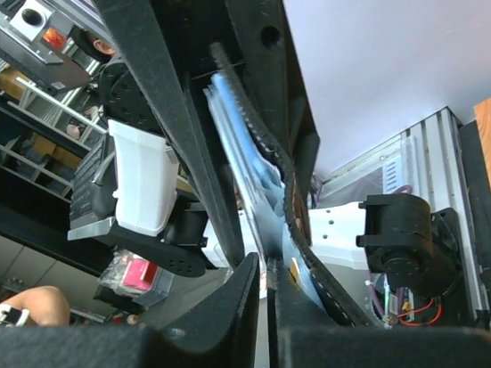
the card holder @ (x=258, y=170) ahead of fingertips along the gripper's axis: 20 millimeters.
